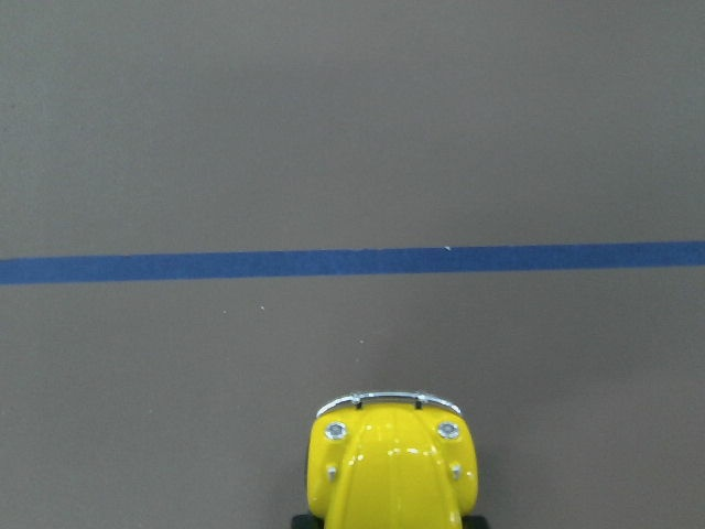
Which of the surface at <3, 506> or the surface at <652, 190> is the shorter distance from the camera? the surface at <3, 506>
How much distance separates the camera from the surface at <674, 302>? 20.9 centimetres
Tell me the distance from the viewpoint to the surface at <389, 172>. 21.1 centimetres
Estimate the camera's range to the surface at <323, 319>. 19.9 centimetres
